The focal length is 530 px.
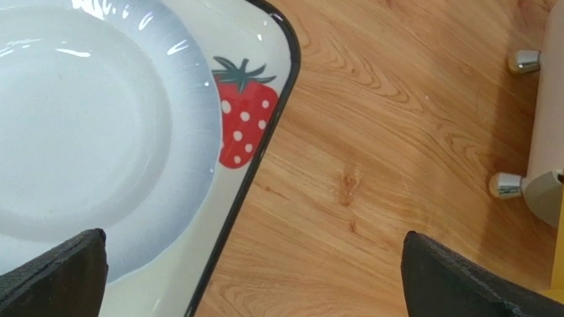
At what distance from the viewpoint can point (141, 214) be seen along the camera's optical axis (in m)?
0.32

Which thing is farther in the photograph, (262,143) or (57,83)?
(262,143)

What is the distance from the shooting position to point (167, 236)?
1.042 ft

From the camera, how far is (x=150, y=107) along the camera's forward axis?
348mm

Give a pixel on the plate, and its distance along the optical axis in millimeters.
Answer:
[23,125], 325 millimeters

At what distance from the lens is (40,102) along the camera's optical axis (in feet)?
1.09

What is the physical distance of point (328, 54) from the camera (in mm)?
441

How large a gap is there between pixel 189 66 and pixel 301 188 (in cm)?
12.8

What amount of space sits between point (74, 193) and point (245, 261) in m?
0.13

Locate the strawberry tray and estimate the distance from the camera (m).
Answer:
(266, 64), 0.410 m

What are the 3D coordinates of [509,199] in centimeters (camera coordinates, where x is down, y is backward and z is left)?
(3.8, -48.6, -20.6)

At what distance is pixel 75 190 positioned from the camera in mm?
329

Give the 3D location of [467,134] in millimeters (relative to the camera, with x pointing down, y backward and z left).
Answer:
(-21, -482, -165)

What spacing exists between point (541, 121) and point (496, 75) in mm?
90

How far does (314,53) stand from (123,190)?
0.20m

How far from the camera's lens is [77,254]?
120 millimetres

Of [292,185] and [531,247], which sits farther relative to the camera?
[531,247]

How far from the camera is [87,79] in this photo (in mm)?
345

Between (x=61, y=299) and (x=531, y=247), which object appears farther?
(x=531, y=247)
